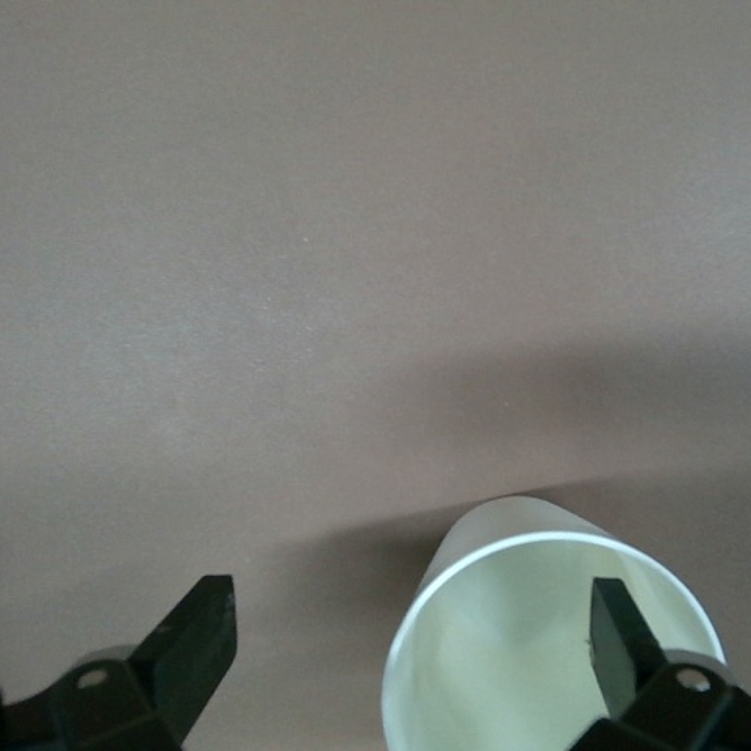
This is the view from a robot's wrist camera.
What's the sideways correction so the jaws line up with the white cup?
2.3 centimetres to the right
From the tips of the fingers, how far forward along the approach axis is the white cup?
3.1 centimetres
